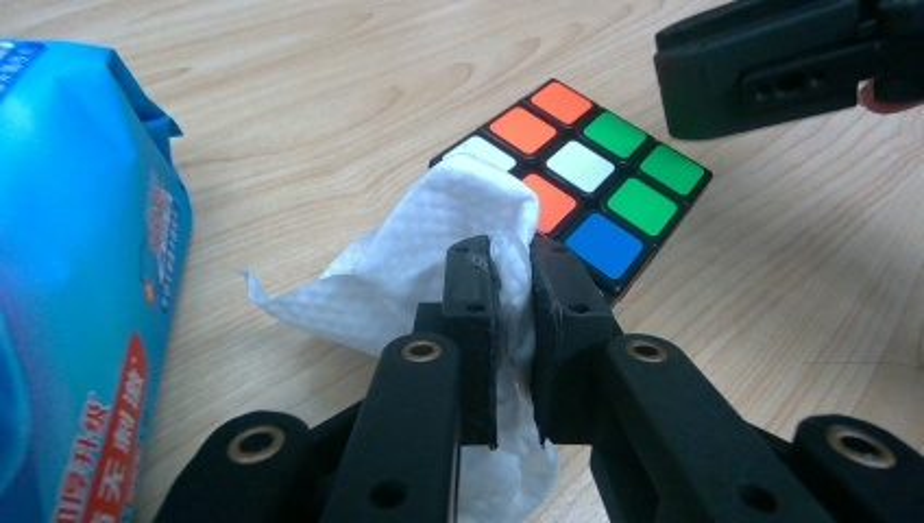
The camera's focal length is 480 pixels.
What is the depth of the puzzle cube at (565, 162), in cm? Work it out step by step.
Physical size ≈ 5.5 cm
Endpoints: (501, 114), (666, 238)
Size in the image = sqrt((666 - 501)^2 + (238 - 114)^2) = 206 px
Distance from the camera = focal length * physical size / size in the image = 480 * 5.5 / 206 = 12.8 cm
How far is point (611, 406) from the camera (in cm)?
6.8
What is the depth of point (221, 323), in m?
0.15
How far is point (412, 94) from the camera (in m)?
0.22
